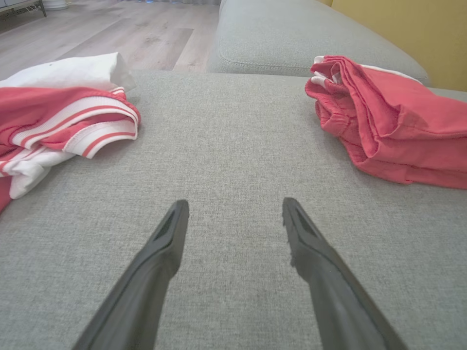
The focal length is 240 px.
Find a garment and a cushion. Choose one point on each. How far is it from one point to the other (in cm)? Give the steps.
Garment: pixel (417, 136), depth ~ 16.8 cm
Cushion: pixel (440, 247), depth ~ 16.0 cm
Difference in the image plane ~ 7.9 cm
Depth difference = 16.8 - 16.0 = 0.8 cm
Straight-line distance = sqrt(difference in the image plane**2 + depth difference**2) = sqrt(7.9**2 + 0.8**2) = 7.9 cm
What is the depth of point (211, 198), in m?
0.181
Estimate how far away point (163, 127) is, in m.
0.243
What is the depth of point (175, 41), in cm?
175.6
